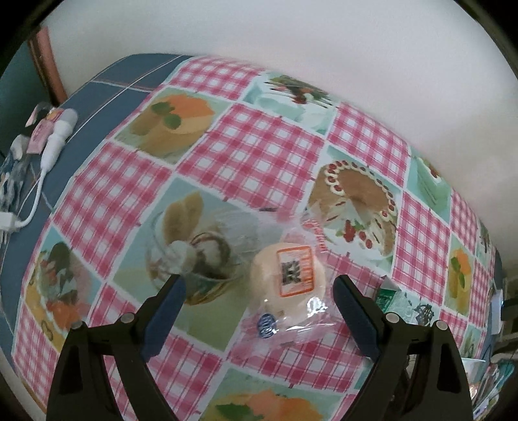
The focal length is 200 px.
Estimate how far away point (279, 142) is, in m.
0.208
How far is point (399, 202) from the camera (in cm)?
20.3
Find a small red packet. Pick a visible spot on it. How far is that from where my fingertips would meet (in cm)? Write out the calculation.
Where the fingertips would meet: pixel (257, 274), depth ≈ 13.1 cm
Small red packet: pixel (295, 260), depth ≈ 11.8 cm
Ahead = object depth - fingertip depth = 11.8 - 13.1 = -1.3 cm
Right of the fingertips ≈ 2.3 cm
Down from the fingertips ≈ -1.1 cm
Distance = sqrt(ahead^2 + right^2 + down^2) = sqrt((-1.3)^2 + 2.3^2 + (-1.1)^2) = 2.9 cm
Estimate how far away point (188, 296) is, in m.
0.144
